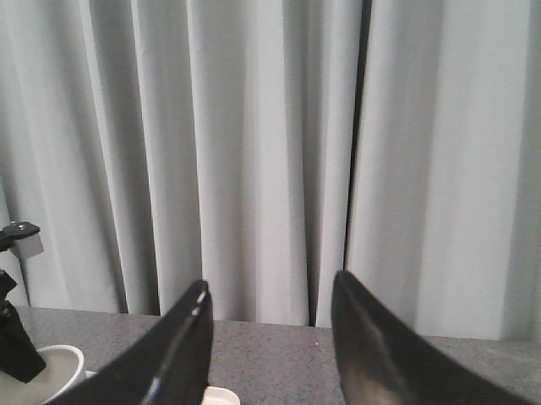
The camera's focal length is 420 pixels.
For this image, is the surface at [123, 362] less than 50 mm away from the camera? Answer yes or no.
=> no
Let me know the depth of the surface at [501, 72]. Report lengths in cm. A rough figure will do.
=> Roughly 57 cm.
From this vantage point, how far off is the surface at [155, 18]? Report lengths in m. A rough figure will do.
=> Depth: 0.65 m.
